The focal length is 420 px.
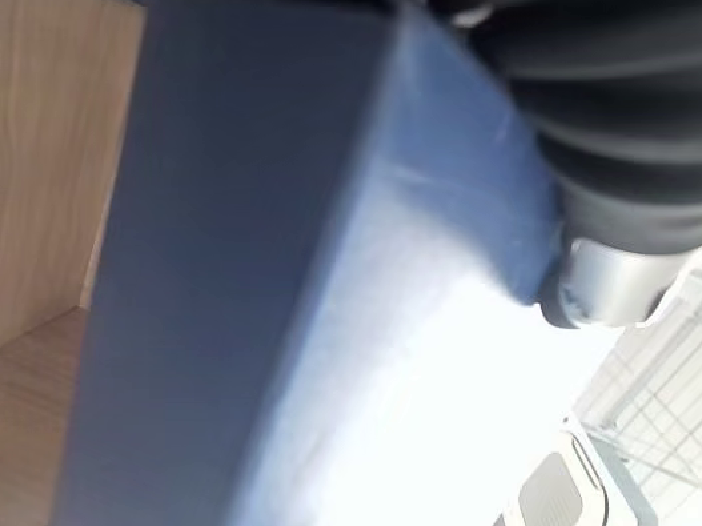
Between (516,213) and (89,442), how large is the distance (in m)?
0.073

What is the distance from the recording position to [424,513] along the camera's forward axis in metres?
0.093

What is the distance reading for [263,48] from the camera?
1.76 inches

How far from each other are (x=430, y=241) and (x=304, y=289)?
19mm

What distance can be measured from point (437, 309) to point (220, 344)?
1.23 inches

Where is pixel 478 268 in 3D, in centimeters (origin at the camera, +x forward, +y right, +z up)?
(6.5, 2.0, -0.1)

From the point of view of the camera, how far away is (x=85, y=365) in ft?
0.195

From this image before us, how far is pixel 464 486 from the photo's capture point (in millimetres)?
103

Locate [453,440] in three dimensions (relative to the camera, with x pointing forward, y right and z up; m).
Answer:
(0.086, 0.021, -0.037)

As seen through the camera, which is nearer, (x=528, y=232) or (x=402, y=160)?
(x=402, y=160)

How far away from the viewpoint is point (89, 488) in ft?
0.202

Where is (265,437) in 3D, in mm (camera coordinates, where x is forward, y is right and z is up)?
(51, -11, -22)

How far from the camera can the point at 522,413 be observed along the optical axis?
0.355 feet

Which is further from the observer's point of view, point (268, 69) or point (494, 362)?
point (494, 362)

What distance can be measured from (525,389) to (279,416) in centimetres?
7.4

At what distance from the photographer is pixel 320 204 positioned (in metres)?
0.045

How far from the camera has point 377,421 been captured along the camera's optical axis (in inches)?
2.53

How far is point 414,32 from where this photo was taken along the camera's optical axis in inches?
1.60

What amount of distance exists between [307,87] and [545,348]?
81 mm

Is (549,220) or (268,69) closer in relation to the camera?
(268,69)
